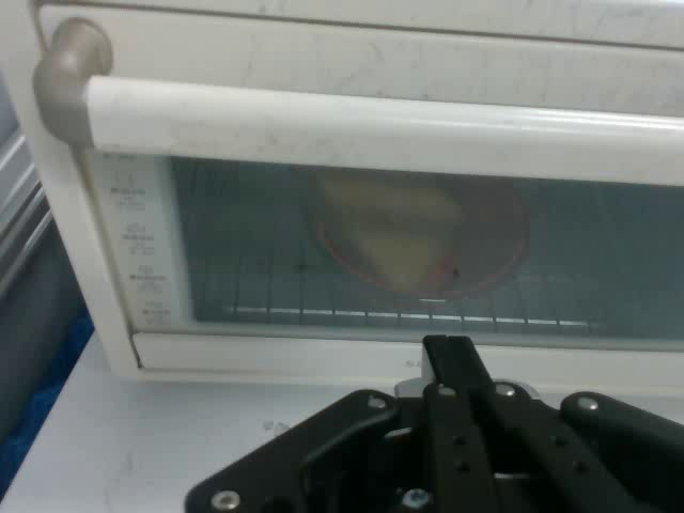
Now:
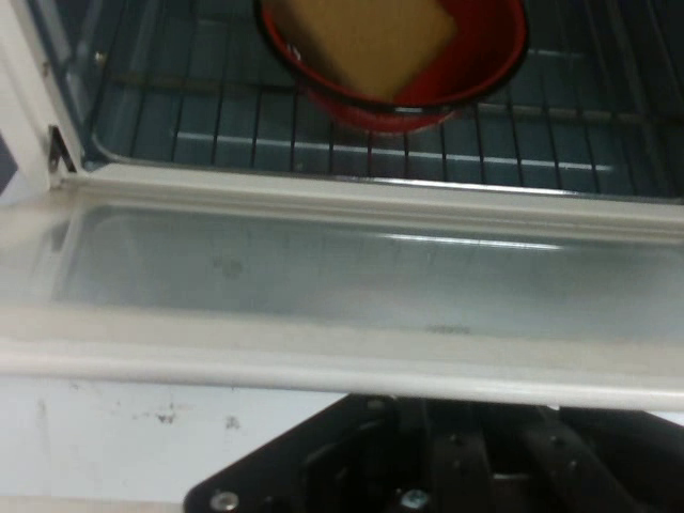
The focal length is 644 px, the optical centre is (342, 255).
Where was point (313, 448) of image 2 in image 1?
on the gripper
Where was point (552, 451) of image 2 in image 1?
on the gripper
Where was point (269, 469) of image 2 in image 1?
on the gripper
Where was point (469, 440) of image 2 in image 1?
on the gripper
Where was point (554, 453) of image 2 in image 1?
on the gripper
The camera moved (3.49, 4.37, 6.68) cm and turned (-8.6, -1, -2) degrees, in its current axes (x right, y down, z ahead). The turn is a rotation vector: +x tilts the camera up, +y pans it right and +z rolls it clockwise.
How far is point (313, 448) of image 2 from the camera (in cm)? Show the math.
Match in image 1: it moves with the camera, so can't triangulate
Depth by eye ≈ 11.5 cm
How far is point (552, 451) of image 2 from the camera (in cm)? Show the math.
Match in image 1: it moves with the camera, so can't triangulate
Depth by eye ≈ 11.0 cm
